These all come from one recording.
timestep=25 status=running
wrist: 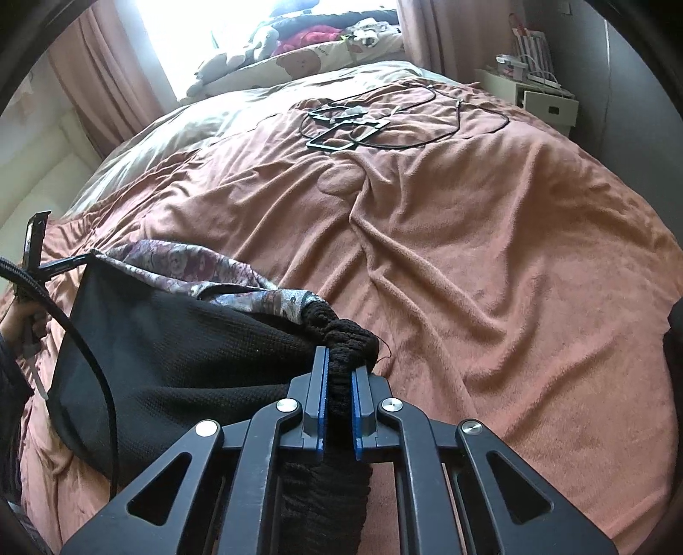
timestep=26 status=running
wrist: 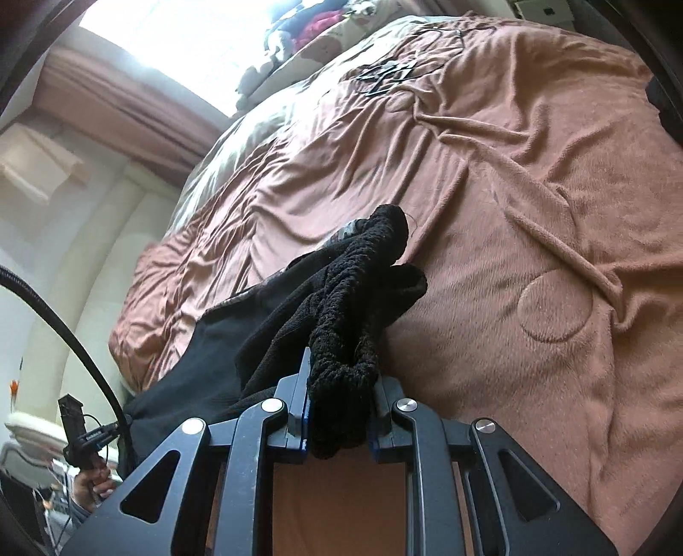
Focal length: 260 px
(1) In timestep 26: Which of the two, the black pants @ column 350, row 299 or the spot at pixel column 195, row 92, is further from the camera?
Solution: That's the spot at pixel column 195, row 92.
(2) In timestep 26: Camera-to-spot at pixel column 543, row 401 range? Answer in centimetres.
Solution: 11.8 cm from the camera.
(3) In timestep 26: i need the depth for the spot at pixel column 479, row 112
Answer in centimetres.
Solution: Estimated at 22.5 cm.
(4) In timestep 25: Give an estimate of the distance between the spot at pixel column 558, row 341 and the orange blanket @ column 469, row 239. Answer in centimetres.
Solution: Approximately 10.7 cm.
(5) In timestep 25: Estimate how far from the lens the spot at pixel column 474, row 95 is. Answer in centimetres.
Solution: I'd estimate 37.4 cm.
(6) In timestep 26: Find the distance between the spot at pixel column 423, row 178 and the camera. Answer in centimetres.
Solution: I'd say 25.4 cm.
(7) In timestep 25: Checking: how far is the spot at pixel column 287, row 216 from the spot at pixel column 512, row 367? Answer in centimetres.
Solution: Close to 22.9 cm.
